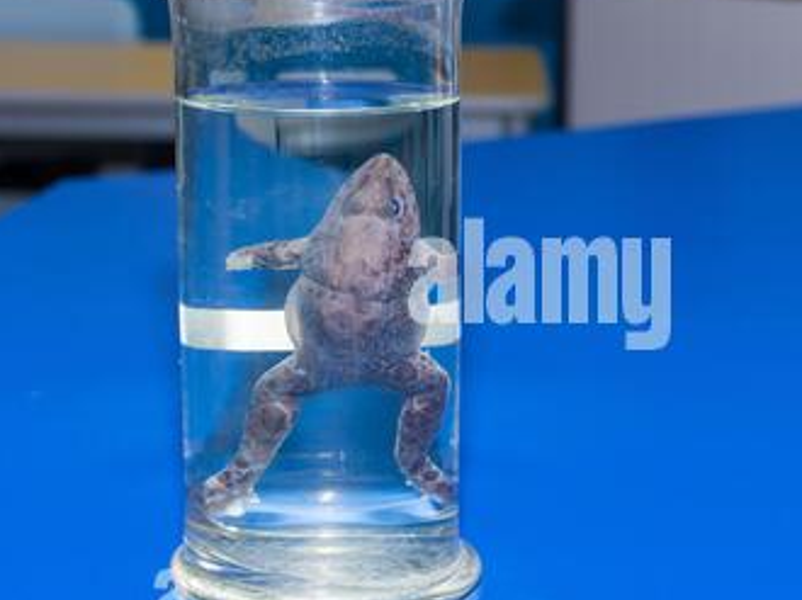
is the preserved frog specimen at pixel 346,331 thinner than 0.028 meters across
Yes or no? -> No
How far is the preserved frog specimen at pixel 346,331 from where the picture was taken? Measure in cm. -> About 83.7 centimeters
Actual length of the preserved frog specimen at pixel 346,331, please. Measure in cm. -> About 10.0 centimeters
